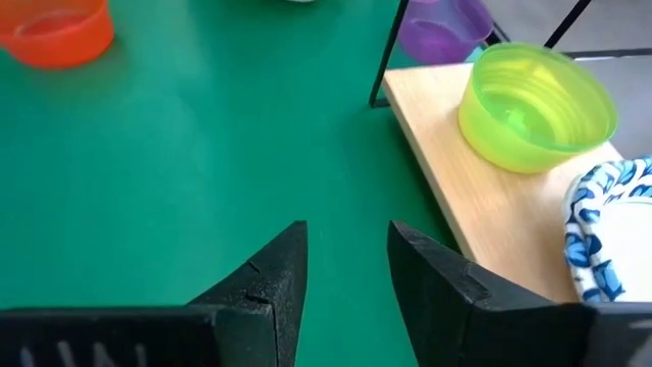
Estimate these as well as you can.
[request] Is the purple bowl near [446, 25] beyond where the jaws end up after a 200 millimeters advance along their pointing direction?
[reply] yes
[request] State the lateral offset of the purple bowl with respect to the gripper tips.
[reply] 141 millimeters to the right
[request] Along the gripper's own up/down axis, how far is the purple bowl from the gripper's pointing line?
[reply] 97 millimeters up
